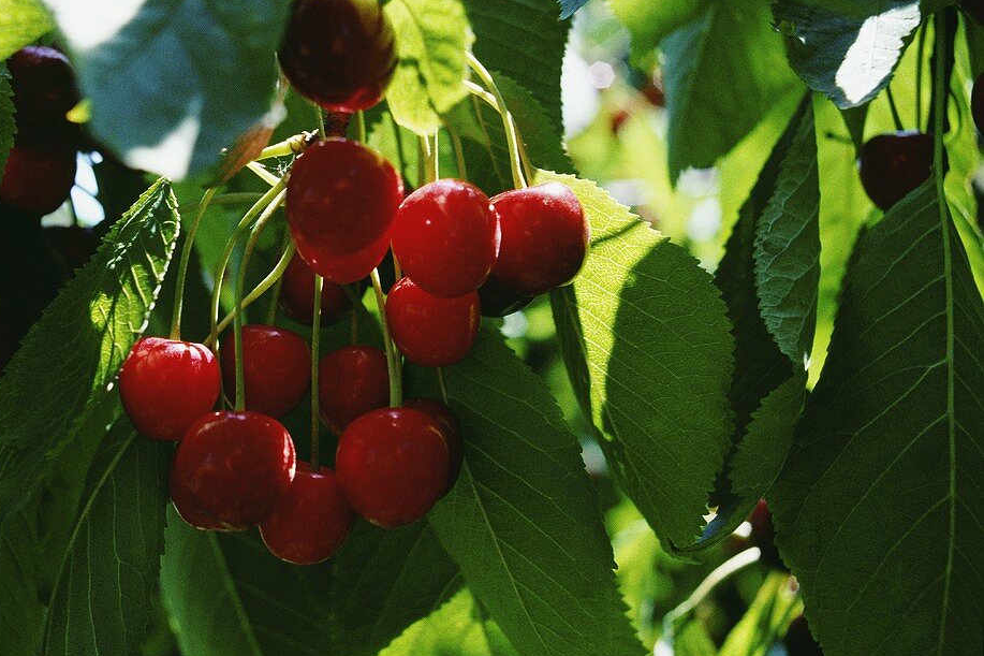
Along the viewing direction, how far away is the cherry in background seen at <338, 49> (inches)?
11.3in from the camera.
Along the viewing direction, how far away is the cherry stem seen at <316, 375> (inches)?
13.8in from the camera.
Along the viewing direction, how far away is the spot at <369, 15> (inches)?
11.3in from the camera.
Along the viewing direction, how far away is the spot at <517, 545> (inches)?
14.1in from the camera.
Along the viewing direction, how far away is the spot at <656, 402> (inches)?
13.7in from the camera.
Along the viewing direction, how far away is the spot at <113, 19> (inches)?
9.5in from the camera.
